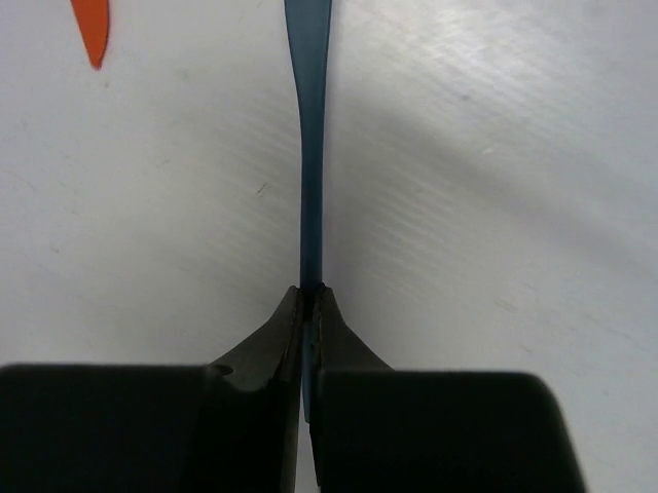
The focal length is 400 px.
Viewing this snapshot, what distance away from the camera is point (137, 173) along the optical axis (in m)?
0.16

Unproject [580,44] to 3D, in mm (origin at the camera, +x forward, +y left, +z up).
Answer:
(125, -79, 66)

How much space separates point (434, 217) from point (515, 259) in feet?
0.12

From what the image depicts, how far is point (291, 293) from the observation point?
0.14 m

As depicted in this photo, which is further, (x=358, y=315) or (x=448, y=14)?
(x=358, y=315)

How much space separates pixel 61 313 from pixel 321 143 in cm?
14.6

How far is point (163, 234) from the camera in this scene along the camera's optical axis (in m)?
0.17

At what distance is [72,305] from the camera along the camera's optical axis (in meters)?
0.18

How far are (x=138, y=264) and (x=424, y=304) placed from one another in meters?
0.12

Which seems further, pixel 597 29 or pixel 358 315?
pixel 358 315

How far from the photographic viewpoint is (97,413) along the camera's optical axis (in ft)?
0.10

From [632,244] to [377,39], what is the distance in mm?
117

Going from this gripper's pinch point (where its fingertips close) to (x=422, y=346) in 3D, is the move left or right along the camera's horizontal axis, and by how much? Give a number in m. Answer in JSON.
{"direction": "right", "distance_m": 0.045}

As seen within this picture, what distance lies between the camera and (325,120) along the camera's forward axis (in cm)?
14.2

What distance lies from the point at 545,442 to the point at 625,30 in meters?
0.14

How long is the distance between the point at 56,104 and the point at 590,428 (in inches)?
10.10

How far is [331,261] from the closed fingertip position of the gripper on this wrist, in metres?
0.02

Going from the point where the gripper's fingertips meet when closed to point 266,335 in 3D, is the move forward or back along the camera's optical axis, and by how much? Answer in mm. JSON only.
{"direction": "back", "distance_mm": 52}

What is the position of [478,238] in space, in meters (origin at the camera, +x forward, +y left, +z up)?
(0.151, -0.056, 0.005)

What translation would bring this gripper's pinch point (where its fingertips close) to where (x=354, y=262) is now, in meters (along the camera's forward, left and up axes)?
(0.010, -0.016, 0.013)

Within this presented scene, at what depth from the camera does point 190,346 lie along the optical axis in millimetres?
184

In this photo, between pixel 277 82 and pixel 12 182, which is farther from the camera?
pixel 12 182

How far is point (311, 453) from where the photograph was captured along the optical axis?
6.2 cm

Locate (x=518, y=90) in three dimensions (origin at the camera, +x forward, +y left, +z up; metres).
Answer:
(0.132, -0.063, 0.054)

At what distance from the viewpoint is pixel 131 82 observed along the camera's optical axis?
0.478 ft
